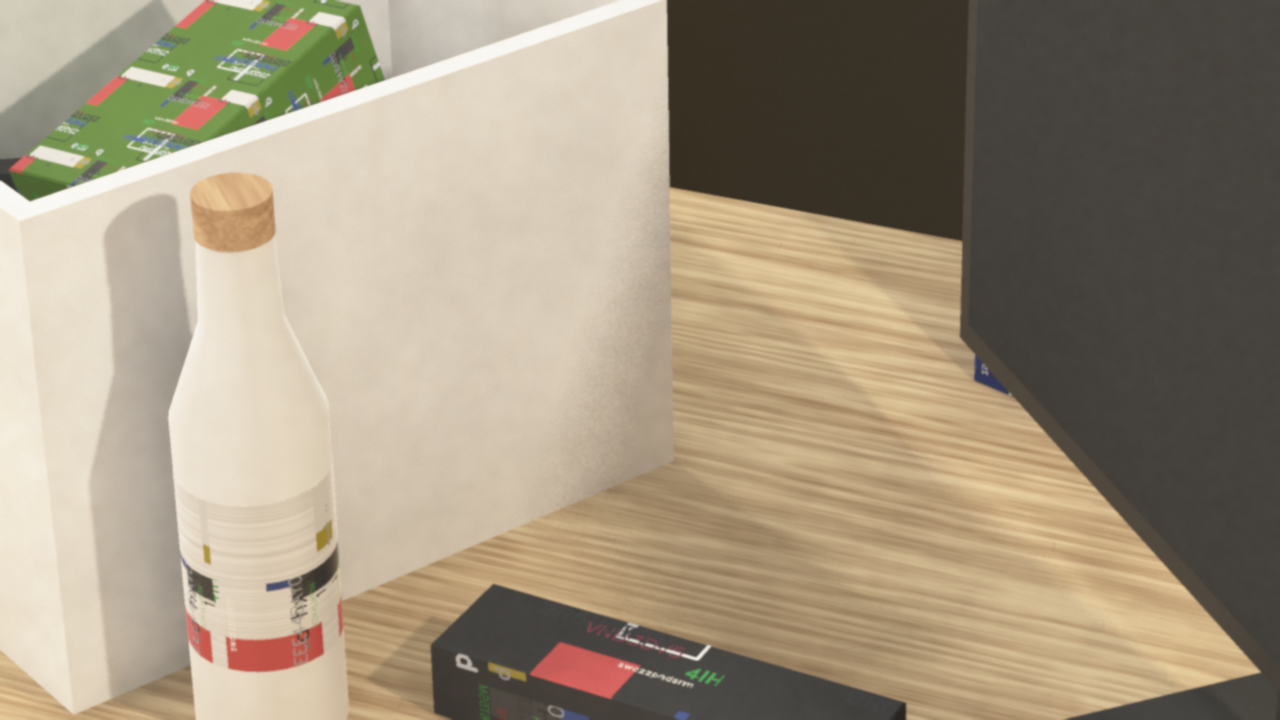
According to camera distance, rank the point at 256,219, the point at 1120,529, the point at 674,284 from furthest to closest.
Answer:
the point at 674,284
the point at 1120,529
the point at 256,219

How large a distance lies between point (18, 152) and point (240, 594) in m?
0.273

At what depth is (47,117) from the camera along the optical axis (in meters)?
1.644

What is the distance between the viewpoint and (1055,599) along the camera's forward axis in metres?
1.588

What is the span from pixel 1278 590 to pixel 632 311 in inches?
14.09

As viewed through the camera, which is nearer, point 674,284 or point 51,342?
point 51,342

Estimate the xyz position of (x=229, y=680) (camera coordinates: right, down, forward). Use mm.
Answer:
(-157, 123, 1488)

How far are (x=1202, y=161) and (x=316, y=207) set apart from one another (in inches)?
13.78

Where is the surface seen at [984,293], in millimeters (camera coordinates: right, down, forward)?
(140, -27, 1585)

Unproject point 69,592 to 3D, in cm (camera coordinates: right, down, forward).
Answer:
(-22.1, 9.0, 150.4)

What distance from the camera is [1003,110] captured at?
1.531 m

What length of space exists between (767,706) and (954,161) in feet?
2.479

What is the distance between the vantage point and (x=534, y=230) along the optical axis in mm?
1581

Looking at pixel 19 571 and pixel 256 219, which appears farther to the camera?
pixel 19 571

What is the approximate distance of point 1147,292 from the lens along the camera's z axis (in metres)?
1.436

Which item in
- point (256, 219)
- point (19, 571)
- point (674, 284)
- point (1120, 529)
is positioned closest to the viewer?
point (256, 219)

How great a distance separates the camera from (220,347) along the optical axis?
1428 mm

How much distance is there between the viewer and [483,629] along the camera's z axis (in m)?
1.516

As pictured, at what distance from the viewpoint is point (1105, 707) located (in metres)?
1.522

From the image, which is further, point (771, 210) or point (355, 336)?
point (771, 210)

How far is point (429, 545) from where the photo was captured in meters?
1.615

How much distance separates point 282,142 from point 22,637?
231 millimetres

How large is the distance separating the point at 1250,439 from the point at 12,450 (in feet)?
1.547
